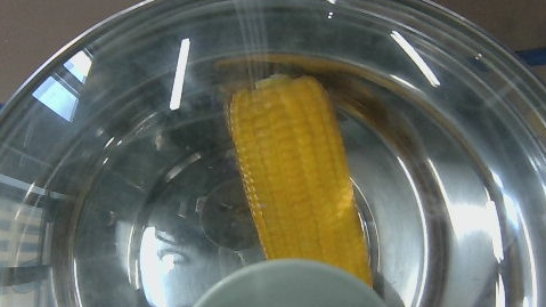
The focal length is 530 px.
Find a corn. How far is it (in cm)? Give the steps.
Position in the image: (285, 131)
Opposite edges: (247, 197), (349, 173)
Apparent size = √((349 − 247)² + (197 − 173)²) = 105 px
Actual size ≈ 4.7 cm
Distance from the camera = focal length × actual size / apparent size = 530 × 4.7 / 105 = 23.7 cm
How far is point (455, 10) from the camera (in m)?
0.322
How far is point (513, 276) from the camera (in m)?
0.219
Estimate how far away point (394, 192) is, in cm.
26.8
